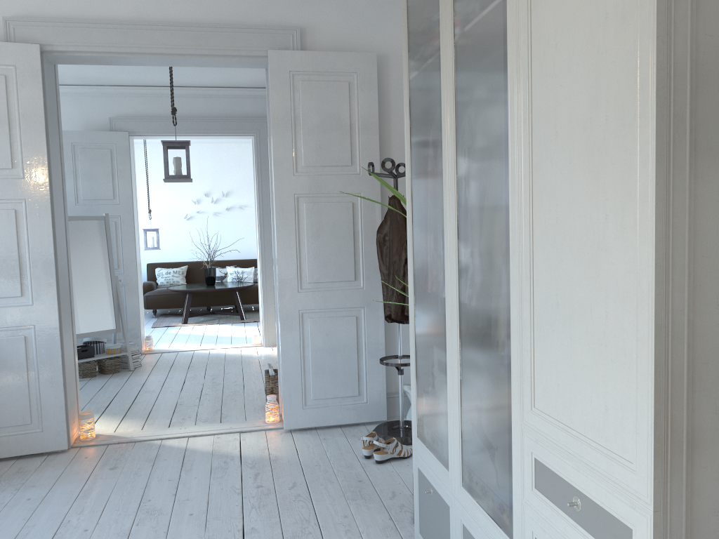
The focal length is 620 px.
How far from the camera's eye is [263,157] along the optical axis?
676 cm

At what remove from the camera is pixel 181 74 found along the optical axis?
602cm

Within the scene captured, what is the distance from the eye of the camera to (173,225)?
10484 millimetres

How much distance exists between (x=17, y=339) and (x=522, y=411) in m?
3.11

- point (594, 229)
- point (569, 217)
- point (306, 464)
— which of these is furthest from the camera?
point (306, 464)

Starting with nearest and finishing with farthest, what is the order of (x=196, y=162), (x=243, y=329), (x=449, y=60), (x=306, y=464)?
1. (x=449, y=60)
2. (x=306, y=464)
3. (x=243, y=329)
4. (x=196, y=162)

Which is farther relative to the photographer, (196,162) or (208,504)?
(196,162)

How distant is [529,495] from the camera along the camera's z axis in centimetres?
146

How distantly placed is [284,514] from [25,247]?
2.13 meters

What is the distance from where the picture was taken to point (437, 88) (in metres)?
4.61

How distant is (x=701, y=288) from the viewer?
3.32ft

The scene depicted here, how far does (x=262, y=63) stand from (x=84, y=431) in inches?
99.6

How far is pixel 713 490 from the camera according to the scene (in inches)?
41.1

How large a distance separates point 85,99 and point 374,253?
4.19m

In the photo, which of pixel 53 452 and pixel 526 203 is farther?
pixel 53 452

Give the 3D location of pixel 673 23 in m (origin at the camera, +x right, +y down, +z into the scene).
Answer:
(0.48, -0.40, 0.96)

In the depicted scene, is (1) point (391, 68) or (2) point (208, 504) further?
(1) point (391, 68)

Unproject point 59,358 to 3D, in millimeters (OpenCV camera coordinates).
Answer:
(-1747, 454, 3622)

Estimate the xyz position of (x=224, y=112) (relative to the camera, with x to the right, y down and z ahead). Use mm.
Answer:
(-1453, -1811, 6695)

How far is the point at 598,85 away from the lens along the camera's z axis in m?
1.12

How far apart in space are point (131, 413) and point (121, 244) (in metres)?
2.56

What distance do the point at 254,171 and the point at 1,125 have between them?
3.71m

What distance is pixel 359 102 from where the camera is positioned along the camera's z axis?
385 cm
